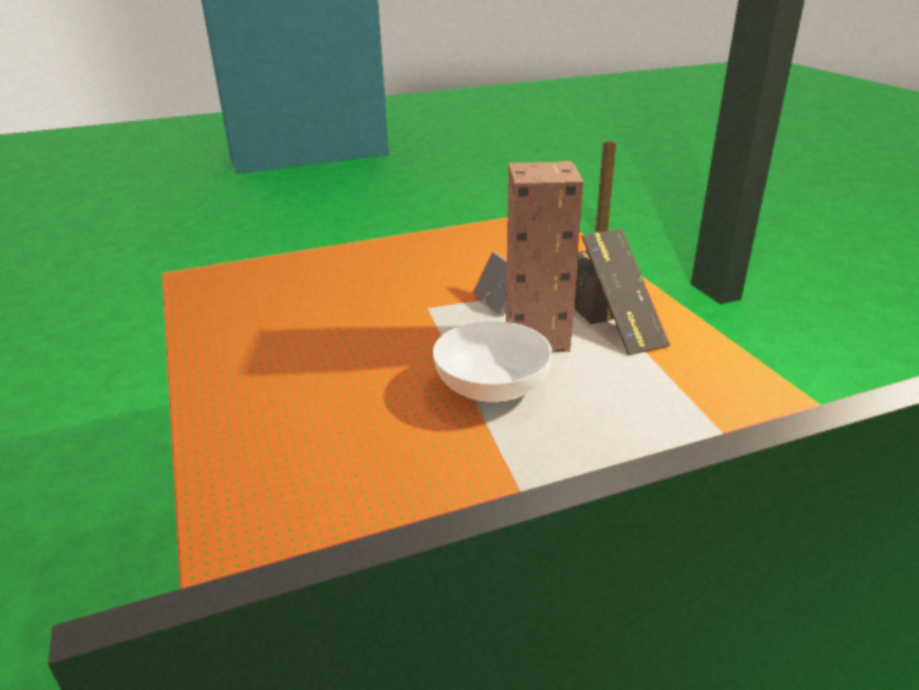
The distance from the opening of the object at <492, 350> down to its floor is 0.046 m.
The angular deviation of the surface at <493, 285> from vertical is 30 deg.
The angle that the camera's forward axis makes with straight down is 59 deg.
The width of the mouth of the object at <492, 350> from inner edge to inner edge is 0.141 m.
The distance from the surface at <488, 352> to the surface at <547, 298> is 0.105 m.
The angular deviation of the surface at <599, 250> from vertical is 52 deg.
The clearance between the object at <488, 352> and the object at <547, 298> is 0.007 m.
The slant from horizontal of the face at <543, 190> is 89 deg.
